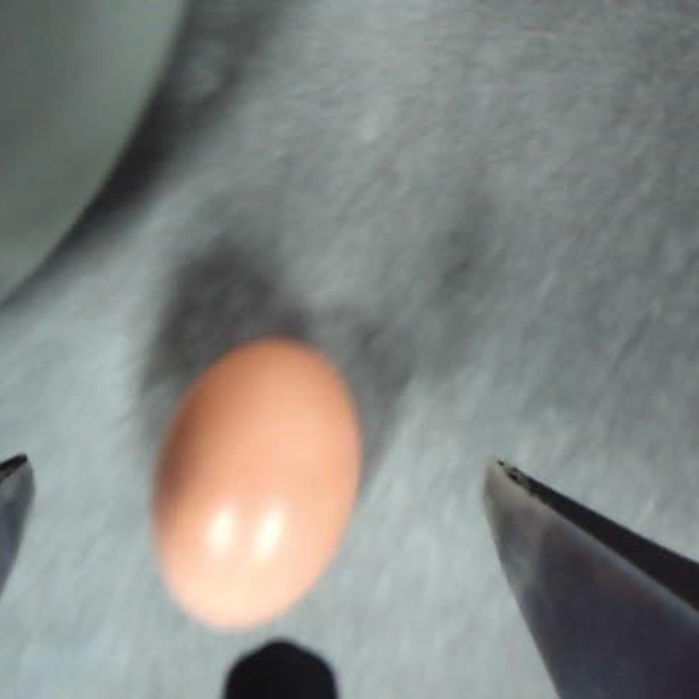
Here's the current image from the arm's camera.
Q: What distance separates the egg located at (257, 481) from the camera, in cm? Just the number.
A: 12.6
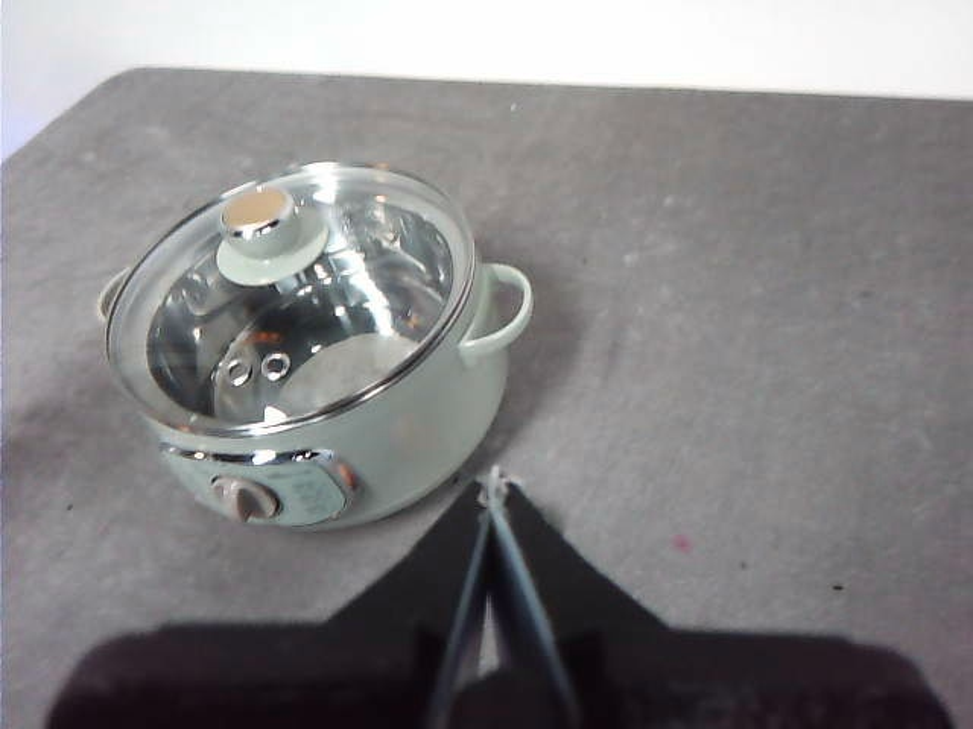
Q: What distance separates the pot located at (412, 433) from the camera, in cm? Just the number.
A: 40.7
